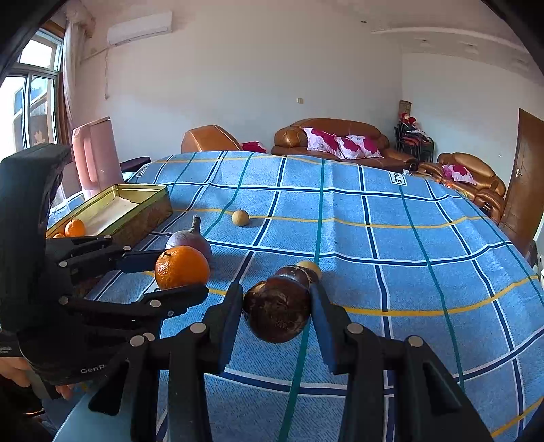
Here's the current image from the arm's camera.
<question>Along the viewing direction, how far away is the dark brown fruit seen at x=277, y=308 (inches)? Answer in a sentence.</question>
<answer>The dark brown fruit seen at x=277, y=308 is at a depth of 4.2 in.</answer>
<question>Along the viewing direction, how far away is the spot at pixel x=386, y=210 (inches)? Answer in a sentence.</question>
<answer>The spot at pixel x=386, y=210 is at a depth of 12.1 in.</answer>
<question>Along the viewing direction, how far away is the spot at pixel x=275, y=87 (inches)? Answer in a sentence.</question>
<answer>The spot at pixel x=275, y=87 is at a depth of 87.9 in.</answer>
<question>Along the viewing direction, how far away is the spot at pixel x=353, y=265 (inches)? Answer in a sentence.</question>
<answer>The spot at pixel x=353, y=265 is at a depth of 9.0 in.</answer>
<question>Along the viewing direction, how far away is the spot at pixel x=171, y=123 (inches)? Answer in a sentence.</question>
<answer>The spot at pixel x=171, y=123 is at a depth of 77.9 in.</answer>
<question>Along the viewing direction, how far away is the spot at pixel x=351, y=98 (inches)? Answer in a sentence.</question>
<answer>The spot at pixel x=351, y=98 is at a depth of 105.3 in.</answer>
